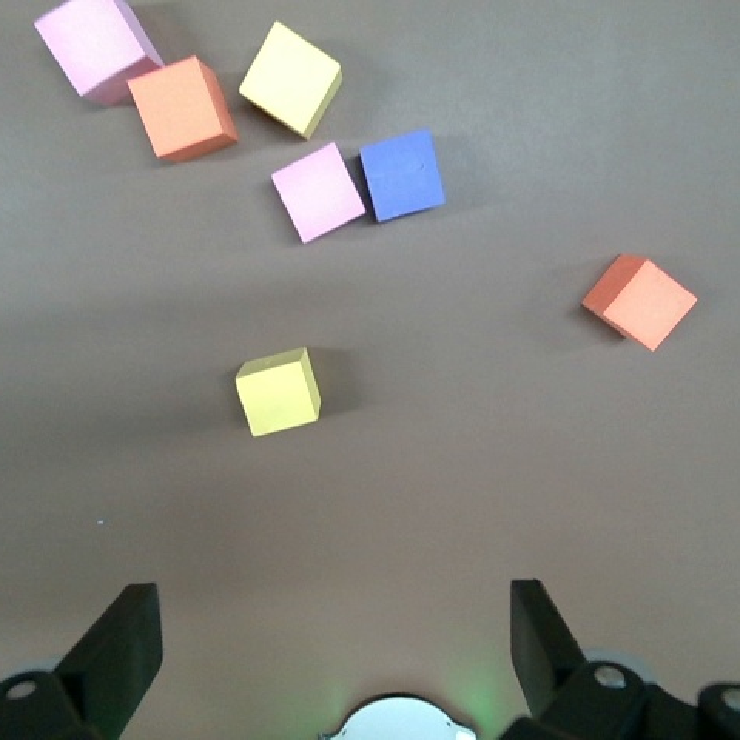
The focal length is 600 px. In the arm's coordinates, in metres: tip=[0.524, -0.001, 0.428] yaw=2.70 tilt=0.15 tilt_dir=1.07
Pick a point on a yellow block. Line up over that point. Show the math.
Yellow block: pixel (292, 80)
Going straight down, the gripper lands at: (365, 314)
Offset right in the picture: about -0.054 m
Offset up in the picture: about 0.199 m
Picture right, in the arm's axes = (cos(yaw), sin(yaw)) = (cos(2.70), sin(2.70)) = (-0.904, 0.427)
Picture up, in the arm's axes = (-sin(yaw), cos(yaw)) = (-0.427, -0.904)
Move = offset right * picture right + offset up * picture up = -0.054 * (-0.904, 0.427) + 0.199 * (-0.427, -0.904) = (-0.036, -0.203) m
New position = tip + move = (0.524, -0.001) + (-0.036, -0.203) = (0.488, -0.204) m
Length of the move = sqrt((-0.036)^2 + (-0.203)^2) = 0.206 m
Lined up before moving (within 0.02 m)? 0.206 >= 0.02, so no
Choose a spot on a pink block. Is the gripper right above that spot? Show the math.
Pink block: pixel (316, 188)
Going straight down, the gripper lands at: (365, 314)
Offset right in the picture: about -0.037 m
Offset up in the picture: about 0.116 m
Picture right, in the arm's axes = (cos(yaw), sin(yaw)) = (cos(2.70), sin(2.70)) = (-0.904, 0.427)
Picture up, in the arm's axes = (-sin(yaw), cos(yaw)) = (-0.427, -0.904)
Move = offset right * picture right + offset up * picture up = -0.037 * (-0.904, 0.427) + 0.116 * (-0.427, -0.904) = (-0.016, -0.121) m
New position = tip + move = (0.524, -0.001) + (-0.016, -0.121) = (0.508, -0.122) m
Length of the move = sqrt((-0.016)^2 + (-0.121)^2) = 0.122 m
Lined up (within 0.02 m)? 0.122 >= 0.02, so no
